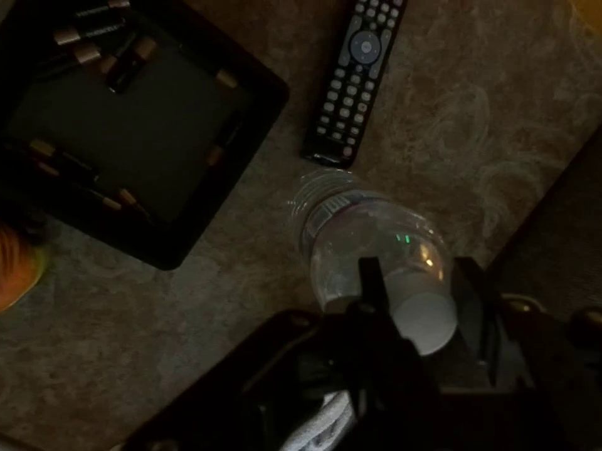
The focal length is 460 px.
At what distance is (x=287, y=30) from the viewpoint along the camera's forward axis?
382 mm

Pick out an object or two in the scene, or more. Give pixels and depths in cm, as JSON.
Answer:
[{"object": "bottle", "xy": [370, 247], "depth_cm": 18.3}]

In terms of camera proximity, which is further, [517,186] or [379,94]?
[517,186]

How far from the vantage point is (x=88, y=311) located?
0.401m

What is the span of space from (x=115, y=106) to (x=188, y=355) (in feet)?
0.732

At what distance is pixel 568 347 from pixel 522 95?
410mm

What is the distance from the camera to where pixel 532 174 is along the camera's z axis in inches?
18.20

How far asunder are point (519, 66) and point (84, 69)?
0.381 meters

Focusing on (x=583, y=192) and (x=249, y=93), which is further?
(x=583, y=192)

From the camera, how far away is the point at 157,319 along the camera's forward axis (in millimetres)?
415

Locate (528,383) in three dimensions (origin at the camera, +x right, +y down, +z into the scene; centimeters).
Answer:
(4.7, 3.2, 9.1)

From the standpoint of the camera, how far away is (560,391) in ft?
0.272

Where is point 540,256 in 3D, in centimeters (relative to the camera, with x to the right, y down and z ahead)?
(23.6, 3.1, 43.7)

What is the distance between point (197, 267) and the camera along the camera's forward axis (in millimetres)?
412

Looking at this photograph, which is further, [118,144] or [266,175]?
[266,175]

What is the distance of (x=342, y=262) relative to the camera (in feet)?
0.620

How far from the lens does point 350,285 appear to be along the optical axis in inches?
7.15

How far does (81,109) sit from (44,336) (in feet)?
0.622
